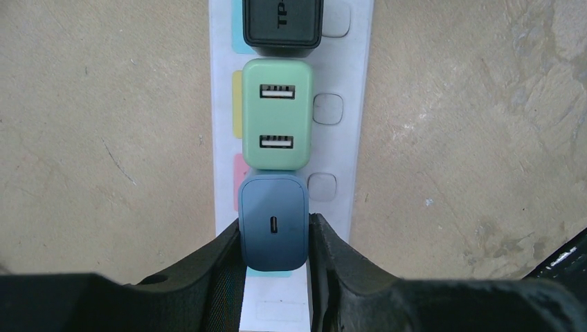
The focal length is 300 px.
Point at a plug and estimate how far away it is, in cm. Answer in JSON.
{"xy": [274, 217], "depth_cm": 12.4}
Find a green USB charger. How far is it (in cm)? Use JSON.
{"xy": [277, 79], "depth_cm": 11.6}
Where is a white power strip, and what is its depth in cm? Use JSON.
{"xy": [275, 309], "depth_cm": 21.1}
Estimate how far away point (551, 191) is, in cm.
19.5
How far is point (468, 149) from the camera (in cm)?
18.7
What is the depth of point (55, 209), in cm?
20.2
